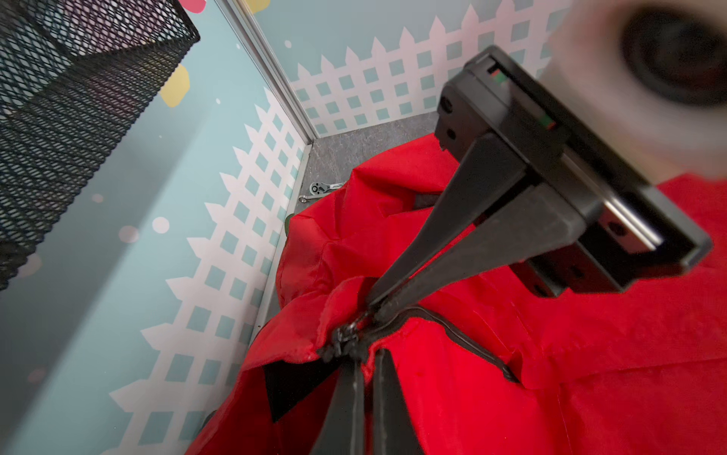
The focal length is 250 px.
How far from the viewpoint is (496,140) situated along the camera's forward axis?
91 mm

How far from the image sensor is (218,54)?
0.46 metres

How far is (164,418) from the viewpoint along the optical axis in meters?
0.32

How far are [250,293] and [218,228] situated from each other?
127 mm

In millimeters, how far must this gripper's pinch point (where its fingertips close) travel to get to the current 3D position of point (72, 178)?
187

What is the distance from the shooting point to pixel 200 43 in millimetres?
425

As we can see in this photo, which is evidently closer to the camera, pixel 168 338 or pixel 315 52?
pixel 168 338

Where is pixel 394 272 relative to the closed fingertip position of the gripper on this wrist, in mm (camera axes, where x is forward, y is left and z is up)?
(6, -11, 31)

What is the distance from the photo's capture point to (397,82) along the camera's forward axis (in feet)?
1.91

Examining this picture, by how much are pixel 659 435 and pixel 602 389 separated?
0.04 meters

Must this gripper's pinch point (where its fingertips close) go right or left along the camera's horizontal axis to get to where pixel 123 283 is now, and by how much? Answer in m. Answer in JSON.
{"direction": "left", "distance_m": 0.285}

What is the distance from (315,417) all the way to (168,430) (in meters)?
0.34

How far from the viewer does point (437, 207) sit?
96mm

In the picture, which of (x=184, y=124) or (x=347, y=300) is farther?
(x=184, y=124)

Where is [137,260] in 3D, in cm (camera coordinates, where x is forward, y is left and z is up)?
(31.3, 28.3, -4.5)

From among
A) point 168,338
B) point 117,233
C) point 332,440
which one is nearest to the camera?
point 332,440

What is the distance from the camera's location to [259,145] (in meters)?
0.54

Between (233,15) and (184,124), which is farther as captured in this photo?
(233,15)

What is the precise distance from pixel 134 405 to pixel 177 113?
1.179 feet

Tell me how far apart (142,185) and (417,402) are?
15.49 inches

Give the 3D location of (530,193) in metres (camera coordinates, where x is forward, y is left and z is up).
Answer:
(0.087, -0.056, 0.009)

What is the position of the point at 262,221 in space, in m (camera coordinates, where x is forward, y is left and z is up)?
(0.521, 0.214, -0.001)

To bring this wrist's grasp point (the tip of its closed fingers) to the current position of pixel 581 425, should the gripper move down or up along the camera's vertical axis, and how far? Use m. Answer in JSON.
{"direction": "down", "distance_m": 0.124}

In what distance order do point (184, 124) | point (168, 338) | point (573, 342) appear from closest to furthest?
1. point (573, 342)
2. point (168, 338)
3. point (184, 124)

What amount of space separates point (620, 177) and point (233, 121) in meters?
0.54

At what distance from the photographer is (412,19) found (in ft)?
1.58

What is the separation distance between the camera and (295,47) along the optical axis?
0.54 m
